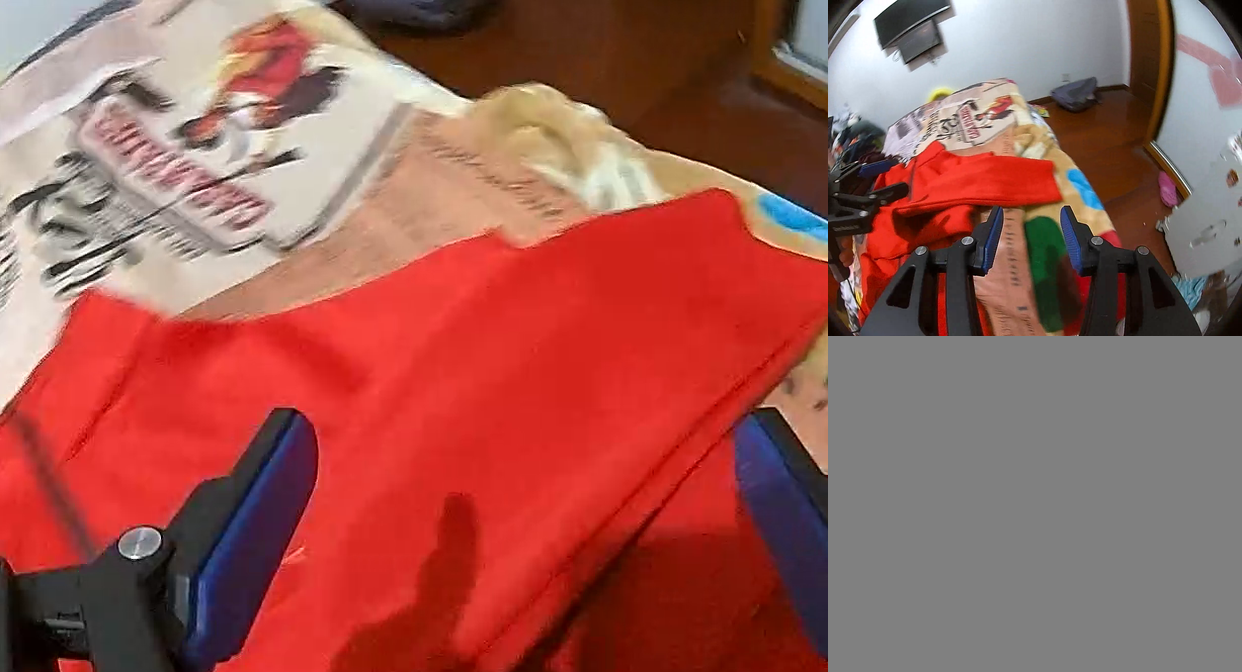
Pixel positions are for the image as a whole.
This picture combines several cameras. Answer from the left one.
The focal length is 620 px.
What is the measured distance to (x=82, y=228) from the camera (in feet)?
1.462

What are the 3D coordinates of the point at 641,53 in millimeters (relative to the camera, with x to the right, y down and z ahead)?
(483, -614, 1187)

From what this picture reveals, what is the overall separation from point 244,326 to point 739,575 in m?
0.278

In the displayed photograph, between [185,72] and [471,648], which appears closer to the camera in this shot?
[471,648]

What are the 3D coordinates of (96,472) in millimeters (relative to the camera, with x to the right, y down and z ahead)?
(-165, 73, 286)

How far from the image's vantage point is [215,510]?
3.47 inches

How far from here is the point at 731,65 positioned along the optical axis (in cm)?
110.4

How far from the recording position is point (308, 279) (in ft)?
1.220

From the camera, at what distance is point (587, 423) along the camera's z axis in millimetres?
197

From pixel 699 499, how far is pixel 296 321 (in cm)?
21.9

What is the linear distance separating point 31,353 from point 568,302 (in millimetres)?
329

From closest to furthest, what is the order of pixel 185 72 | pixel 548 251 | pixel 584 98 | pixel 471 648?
pixel 471 648 < pixel 548 251 < pixel 185 72 < pixel 584 98

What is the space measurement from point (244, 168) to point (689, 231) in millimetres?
336

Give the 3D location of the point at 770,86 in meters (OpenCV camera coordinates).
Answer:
(0.718, -0.501, 1.046)

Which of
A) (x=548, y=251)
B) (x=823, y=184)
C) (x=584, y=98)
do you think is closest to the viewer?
(x=548, y=251)

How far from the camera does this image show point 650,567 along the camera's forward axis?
16.2 cm

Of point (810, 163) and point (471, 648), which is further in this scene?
point (810, 163)

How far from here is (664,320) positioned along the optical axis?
225 mm

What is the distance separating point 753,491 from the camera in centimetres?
9.5

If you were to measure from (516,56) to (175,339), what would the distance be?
117.8 cm

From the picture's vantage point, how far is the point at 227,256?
1.292 feet

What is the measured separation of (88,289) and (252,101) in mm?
251

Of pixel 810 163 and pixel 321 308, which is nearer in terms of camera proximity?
pixel 321 308
